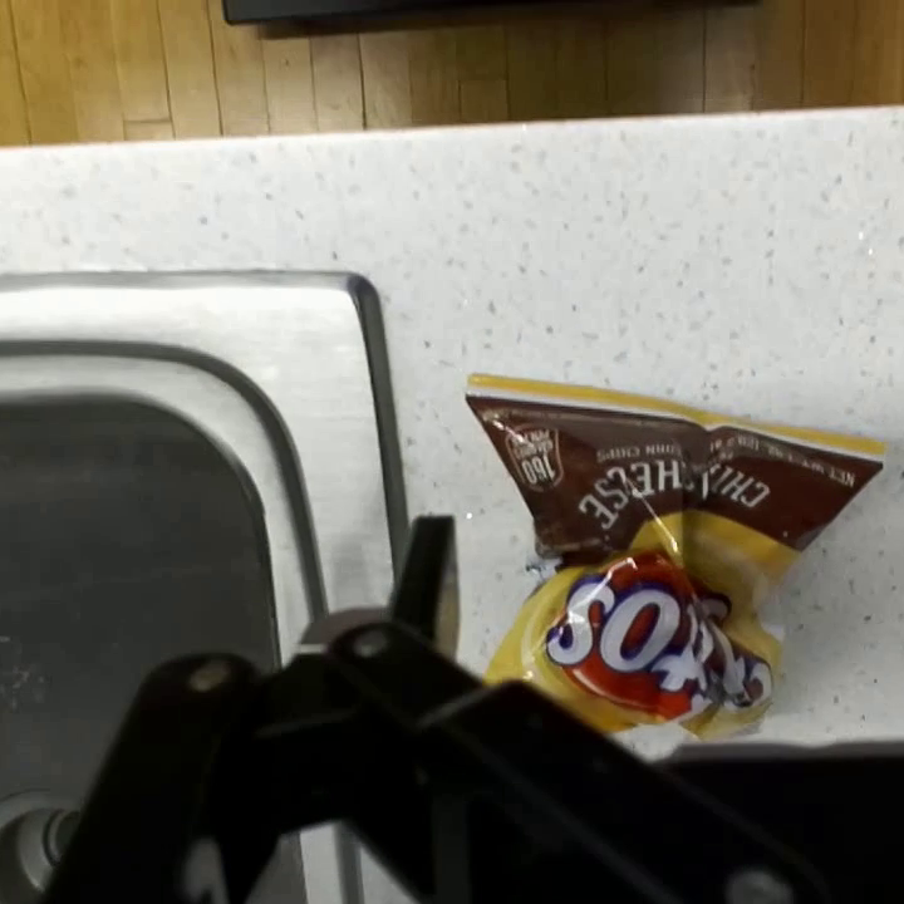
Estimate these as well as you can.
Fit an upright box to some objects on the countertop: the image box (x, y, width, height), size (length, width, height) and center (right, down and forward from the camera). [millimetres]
- brown yellow chip bag: [467, 375, 417, 361], [118, 92, 58], [59, 30, 279] mm

